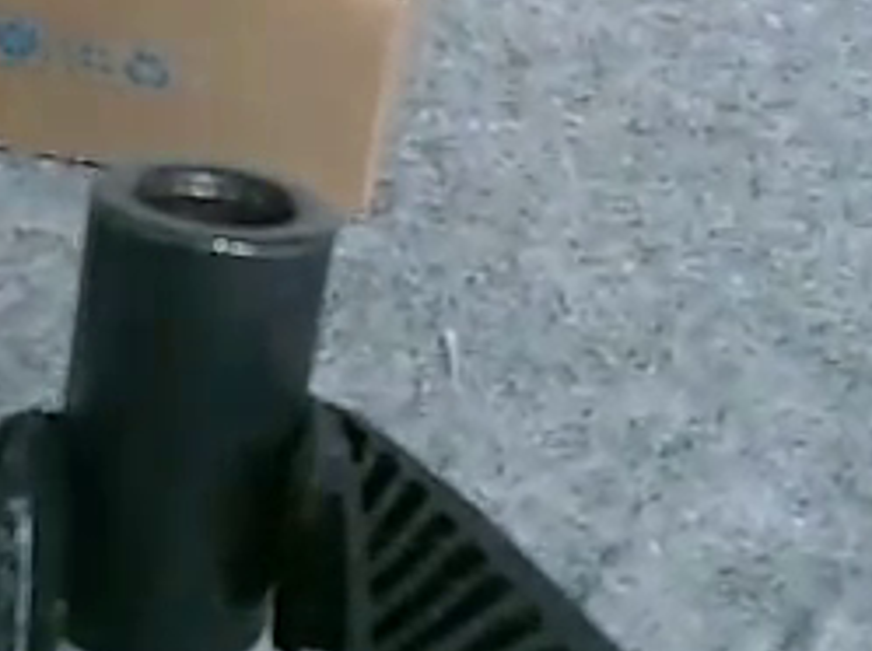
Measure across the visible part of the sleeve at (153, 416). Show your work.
Physical size ≈ 1.9 cm
Endpoints: (64, 402), (295, 439)
Apparent size = √((295 - 64)² + (439 - 402)²) = 234 px
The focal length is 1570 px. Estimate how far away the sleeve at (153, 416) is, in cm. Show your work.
Distance = focal length · physical size / apparent size = 1570 · 1.9 / 234 = 12.7 cm
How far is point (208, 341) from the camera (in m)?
0.12
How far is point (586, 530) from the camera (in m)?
0.22
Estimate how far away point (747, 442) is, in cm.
23.5
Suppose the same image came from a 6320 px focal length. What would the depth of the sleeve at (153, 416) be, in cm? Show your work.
Distance = focal length · physical size / apparent size = 6320 · 1.9 / 234 = 51.3 cm
